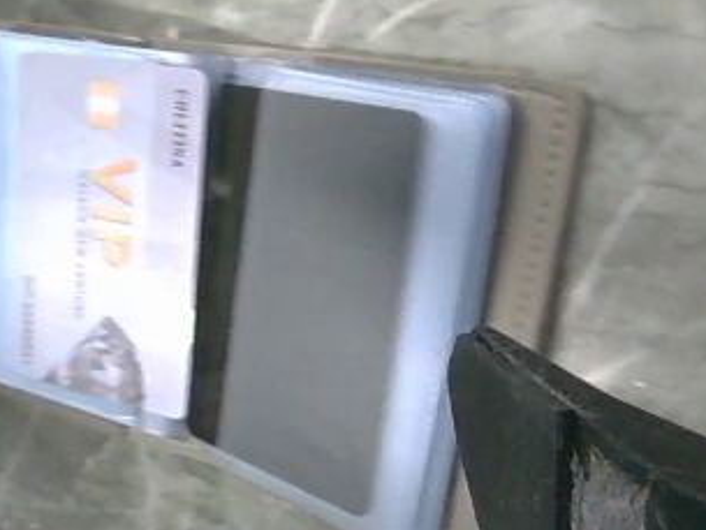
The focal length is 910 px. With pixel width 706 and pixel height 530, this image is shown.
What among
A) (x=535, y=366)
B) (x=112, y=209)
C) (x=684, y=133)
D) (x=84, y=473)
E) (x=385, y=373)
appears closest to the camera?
(x=535, y=366)

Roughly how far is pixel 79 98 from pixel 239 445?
0.299ft

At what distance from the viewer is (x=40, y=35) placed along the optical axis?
0.214 m

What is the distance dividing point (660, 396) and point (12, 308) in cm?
15.7

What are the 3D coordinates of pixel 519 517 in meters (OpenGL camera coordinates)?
(0.020, -0.031, -0.118)

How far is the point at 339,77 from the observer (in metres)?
0.189

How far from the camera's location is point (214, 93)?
202mm

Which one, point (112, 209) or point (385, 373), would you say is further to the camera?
point (112, 209)

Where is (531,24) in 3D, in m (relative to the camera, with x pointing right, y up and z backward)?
(0.033, 0.046, -0.177)

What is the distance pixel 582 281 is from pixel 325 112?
0.199 feet

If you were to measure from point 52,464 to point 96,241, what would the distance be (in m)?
0.084

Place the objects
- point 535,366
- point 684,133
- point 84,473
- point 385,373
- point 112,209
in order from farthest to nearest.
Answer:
point 84,473 > point 112,209 > point 385,373 > point 684,133 > point 535,366

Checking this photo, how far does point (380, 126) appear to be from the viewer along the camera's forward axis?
183mm

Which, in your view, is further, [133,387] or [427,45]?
[133,387]

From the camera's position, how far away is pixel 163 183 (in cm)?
20.9

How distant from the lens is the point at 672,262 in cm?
17.2

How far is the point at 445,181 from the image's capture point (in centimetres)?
17.9

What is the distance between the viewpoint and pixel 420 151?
0.589 ft

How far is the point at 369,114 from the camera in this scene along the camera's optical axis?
0.184 m

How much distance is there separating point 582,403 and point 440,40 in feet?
0.327

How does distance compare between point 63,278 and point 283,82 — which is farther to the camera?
point 63,278

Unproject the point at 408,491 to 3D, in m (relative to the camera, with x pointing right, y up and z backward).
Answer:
(0.011, -0.047, -0.192)
